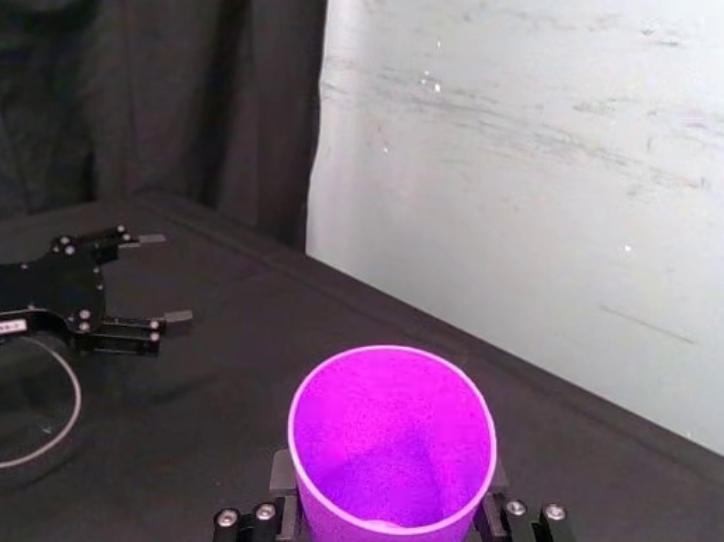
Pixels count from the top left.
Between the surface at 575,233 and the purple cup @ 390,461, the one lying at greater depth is the surface at 575,233.
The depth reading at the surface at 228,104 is 34 inches.
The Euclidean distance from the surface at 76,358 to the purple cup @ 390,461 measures 15 inches.
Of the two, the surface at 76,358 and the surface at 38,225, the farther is the surface at 38,225.
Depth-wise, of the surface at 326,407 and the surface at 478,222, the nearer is the surface at 326,407.
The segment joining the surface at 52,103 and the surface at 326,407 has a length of 28 inches.
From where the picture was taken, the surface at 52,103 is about 28 inches away.
